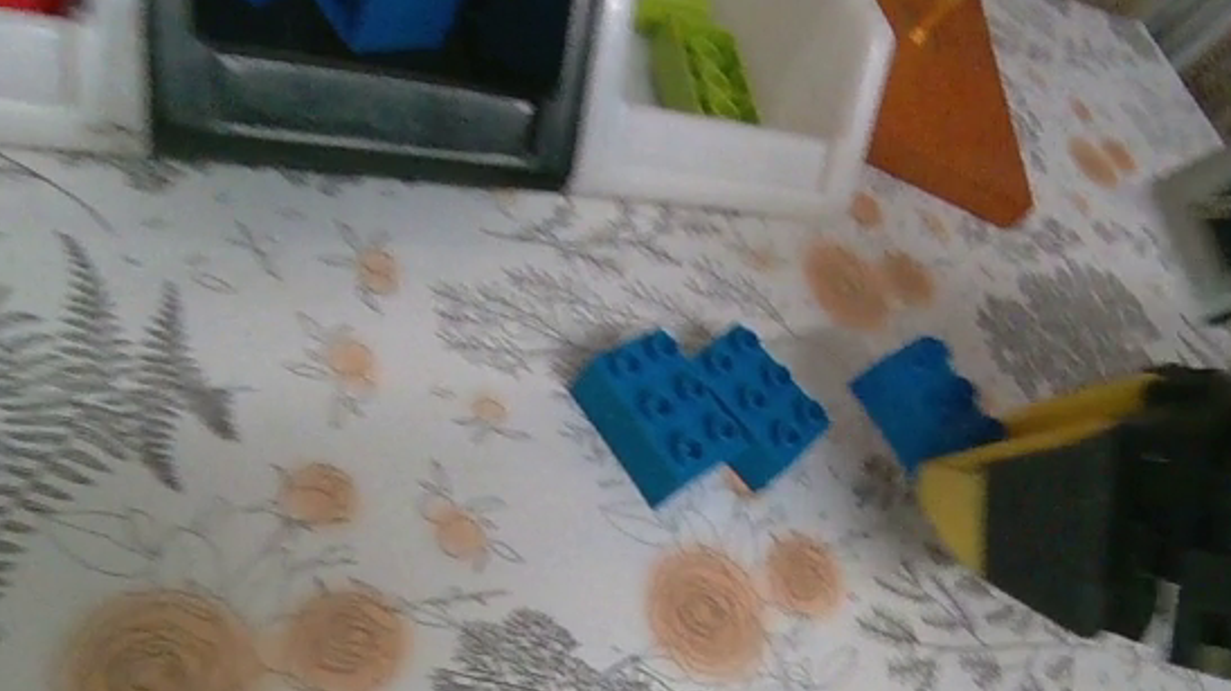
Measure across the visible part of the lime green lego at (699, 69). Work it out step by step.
True span: about 3.8 cm
Edge pixels: (652, 61), (743, 77)
Span in the image = sqrt((743 - 652)^2 + (77 - 61)^2) = 92 px
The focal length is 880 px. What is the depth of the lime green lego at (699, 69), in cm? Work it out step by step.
Depth = focal length * true span / span in the image = 880 * 3.8 / 92 = 36.3 cm
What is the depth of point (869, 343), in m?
0.36
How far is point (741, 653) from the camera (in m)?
0.26
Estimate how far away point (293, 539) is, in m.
0.22
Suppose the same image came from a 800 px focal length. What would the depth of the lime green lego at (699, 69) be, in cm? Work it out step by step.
Depth = focal length * true span / span in the image = 800 * 3.8 / 92 = 33.0 cm
